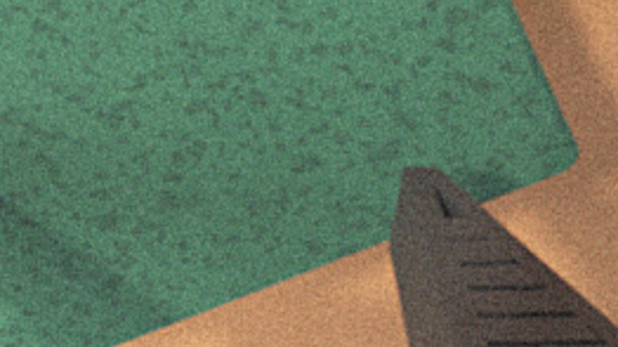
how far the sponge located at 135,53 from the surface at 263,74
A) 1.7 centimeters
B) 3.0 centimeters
A

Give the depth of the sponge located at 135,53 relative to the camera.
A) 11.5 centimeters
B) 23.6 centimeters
A

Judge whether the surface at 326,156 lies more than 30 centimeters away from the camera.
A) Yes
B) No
B

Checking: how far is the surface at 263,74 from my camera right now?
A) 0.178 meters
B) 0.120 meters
B

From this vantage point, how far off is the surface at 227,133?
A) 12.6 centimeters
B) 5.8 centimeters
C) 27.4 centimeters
A

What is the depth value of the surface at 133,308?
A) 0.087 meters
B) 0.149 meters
B

